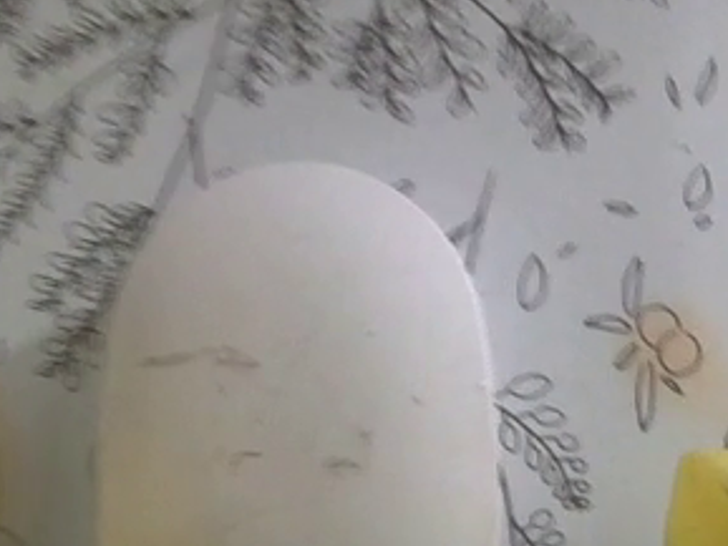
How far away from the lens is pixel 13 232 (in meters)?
0.131

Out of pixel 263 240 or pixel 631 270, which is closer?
pixel 263 240

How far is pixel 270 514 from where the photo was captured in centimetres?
9.6

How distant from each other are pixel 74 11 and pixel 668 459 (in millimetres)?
97

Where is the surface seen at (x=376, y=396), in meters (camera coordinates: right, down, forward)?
(0.001, 0.012, 0.098)

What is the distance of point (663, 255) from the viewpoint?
0.405 feet

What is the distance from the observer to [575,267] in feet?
0.407

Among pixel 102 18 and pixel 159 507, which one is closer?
pixel 159 507

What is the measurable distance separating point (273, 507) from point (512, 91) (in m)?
0.062

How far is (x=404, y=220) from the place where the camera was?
10.4cm

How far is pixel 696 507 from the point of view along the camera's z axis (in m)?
0.094

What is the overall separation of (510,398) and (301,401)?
3.5 cm

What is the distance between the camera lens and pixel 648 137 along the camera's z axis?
0.412 ft

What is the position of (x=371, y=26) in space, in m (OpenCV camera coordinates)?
(0.001, -0.033, 0.130)

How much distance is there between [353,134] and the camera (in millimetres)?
129

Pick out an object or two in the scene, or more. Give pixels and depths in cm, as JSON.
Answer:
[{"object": "white oval case", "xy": [301, 401], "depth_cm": 9.7}]

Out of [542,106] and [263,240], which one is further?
[542,106]
